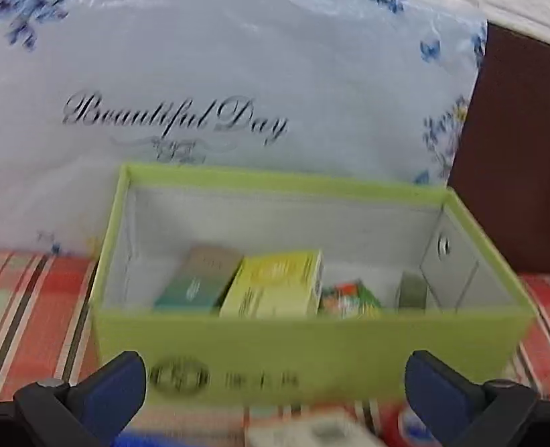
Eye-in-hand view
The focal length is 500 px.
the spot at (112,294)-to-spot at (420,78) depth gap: 0.083 meters.
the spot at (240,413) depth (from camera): 0.303 meters.
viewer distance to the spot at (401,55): 0.365 meters.
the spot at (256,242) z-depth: 0.418 meters.
